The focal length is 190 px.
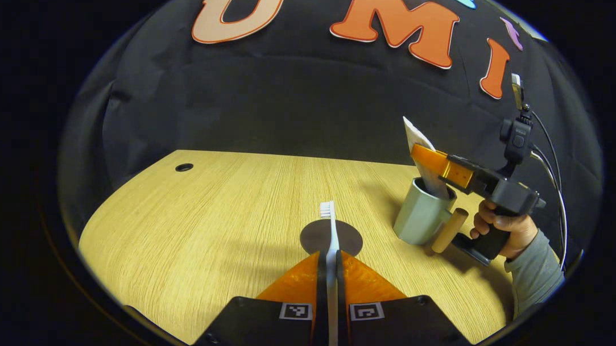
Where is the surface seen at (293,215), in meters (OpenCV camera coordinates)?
(-0.026, 0.081, 0.298)

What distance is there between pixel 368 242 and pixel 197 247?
0.26 metres

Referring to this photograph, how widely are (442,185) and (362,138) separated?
1.152 feet

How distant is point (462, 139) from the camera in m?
0.47

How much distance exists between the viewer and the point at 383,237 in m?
0.25

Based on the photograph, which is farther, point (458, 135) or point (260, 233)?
point (458, 135)

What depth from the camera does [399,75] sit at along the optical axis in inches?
15.16

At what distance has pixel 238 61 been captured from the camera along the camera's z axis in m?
0.38

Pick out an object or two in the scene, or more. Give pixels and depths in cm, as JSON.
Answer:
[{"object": "toothpaste", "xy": [414, 134], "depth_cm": 21.4}, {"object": "dark round coaster", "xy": [314, 237], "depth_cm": 25.2}, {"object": "cup", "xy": [421, 216], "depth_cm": 20.9}, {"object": "worktop", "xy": [205, 216], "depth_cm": 26.9}]

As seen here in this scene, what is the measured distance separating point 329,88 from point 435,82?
0.33 meters

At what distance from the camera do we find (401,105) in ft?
1.45

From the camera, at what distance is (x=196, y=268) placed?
171mm

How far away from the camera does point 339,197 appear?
1.155ft

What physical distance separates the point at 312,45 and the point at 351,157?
405mm

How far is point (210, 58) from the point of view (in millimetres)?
368

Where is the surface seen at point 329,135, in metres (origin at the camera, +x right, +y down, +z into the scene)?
(0.061, -0.126, 0.519)

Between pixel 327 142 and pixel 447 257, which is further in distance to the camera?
pixel 327 142

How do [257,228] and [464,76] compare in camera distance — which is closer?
[257,228]
